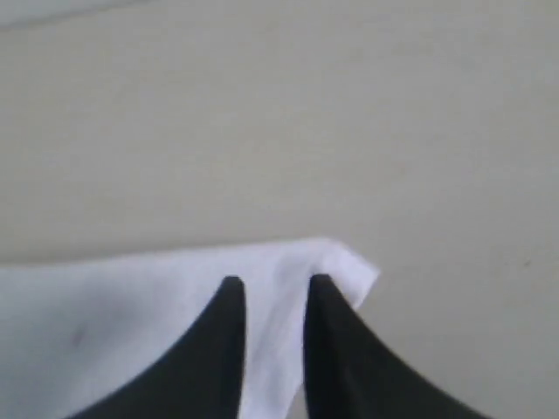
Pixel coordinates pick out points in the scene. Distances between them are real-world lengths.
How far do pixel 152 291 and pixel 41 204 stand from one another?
7.0cm

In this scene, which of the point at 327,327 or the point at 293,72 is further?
the point at 293,72

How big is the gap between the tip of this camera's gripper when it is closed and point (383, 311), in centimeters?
6.5

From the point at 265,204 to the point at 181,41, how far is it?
3.59 inches

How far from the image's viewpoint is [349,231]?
17.5 cm

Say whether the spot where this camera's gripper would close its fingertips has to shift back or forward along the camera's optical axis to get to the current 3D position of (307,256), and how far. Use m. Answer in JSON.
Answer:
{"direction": "forward", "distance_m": 0.056}

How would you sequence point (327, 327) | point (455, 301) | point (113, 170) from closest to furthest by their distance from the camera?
1. point (327, 327)
2. point (455, 301)
3. point (113, 170)

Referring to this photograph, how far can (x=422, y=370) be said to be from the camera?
0.531ft

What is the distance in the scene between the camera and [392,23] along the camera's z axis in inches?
7.47

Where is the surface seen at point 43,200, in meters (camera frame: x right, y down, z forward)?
(-0.110, 0.004, 0.204)

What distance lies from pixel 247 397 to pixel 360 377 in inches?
0.80

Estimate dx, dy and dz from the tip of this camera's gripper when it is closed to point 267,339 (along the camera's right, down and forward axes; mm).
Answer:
(-4, 27, 53)

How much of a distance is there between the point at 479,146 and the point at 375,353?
122 millimetres

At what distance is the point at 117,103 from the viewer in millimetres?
207

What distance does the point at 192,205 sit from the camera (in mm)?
190

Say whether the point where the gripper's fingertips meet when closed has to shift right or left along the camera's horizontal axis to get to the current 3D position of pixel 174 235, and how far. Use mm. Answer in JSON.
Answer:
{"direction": "left", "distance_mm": 45}

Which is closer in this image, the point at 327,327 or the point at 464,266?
the point at 327,327

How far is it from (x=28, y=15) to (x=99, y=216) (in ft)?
0.393

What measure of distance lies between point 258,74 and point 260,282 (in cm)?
9.3

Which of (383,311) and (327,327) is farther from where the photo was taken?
(383,311)

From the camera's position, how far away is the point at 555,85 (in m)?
0.172

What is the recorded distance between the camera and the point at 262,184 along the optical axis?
0.186 meters

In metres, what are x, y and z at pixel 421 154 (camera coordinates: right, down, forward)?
(0.058, -0.015, 0.176)

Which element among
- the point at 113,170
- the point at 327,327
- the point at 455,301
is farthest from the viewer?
the point at 113,170

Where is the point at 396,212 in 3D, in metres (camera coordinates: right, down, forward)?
(0.047, 0.008, 0.173)

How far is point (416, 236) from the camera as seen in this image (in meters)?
0.170

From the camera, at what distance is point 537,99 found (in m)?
0.173
